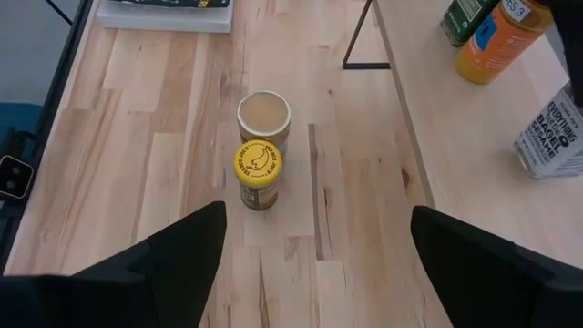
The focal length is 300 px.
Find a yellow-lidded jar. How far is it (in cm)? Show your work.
Pixel: (258, 163)
Endpoints: (236, 174), (280, 174)
Size in the image = 280 - 236 = 44 px
Real size ≈ 4.3 cm
Depth = focal length × real size / size in the image = 300 × 4.3 / 44 = 29.3 cm
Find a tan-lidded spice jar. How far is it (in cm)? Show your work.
Pixel: (264, 113)
Endpoints: (237, 115), (289, 124)
Size in the image = √((289 - 237)² + (124 - 115)²) = 53 px
Real size ≈ 5.6 cm
Depth = focal length × real size / size in the image = 300 × 5.6 / 53 = 31.7 cm
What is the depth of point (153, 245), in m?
0.070
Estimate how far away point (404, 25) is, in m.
0.332
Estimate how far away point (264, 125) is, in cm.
31.3
